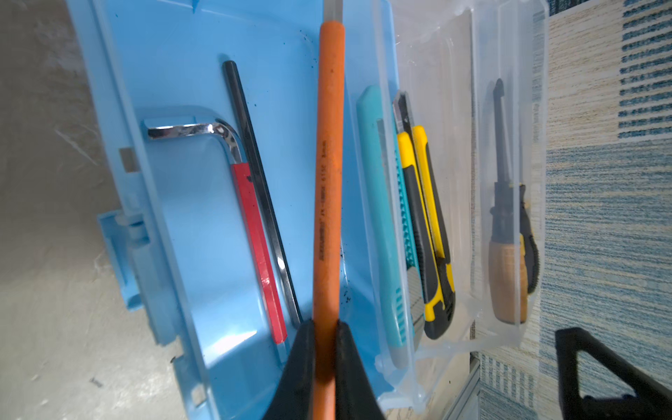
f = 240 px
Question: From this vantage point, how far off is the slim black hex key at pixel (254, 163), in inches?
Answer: ~6.4 inches

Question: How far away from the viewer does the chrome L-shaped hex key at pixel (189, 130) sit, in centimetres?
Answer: ~14.2 centimetres

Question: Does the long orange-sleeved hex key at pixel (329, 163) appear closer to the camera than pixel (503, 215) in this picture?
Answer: yes

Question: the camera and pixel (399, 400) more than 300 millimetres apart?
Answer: no

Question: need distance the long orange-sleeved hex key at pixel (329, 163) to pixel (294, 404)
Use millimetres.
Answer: ~70 millimetres

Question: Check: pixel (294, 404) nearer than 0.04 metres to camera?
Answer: no

